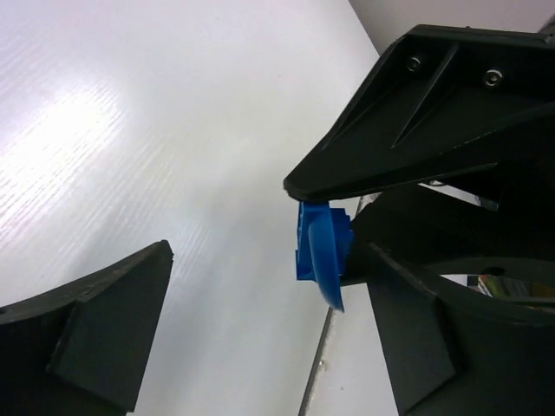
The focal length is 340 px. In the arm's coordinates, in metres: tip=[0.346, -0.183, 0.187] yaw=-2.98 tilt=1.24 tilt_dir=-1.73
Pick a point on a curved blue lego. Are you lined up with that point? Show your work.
Curved blue lego: at (324, 234)
Going straight down, the gripper lands at: (265, 250)
Gap right in the image ≈ 0.000 m
Gap up in the image ≈ 0.003 m
Image right, in the arm's axes = (cos(yaw), sin(yaw)) = (cos(-2.98), sin(-2.98)) = (-0.987, -0.161)
Image up, in the arm's axes = (-sin(yaw), cos(yaw)) = (0.161, -0.987)
Move = gap right × image right + gap up × image up = 0.000 × (-0.987, -0.161) + 0.003 × (0.161, -0.987) = (0.000, -0.003) m
Goal = tip + move = (0.346, -0.183) + (0.000, -0.003) = (0.346, -0.186) m
Distance to move = √(0.000² + (-0.003)²) = 0.003 m
Lined up (within 0.02 m)? 0.003 < 0.02, so yes
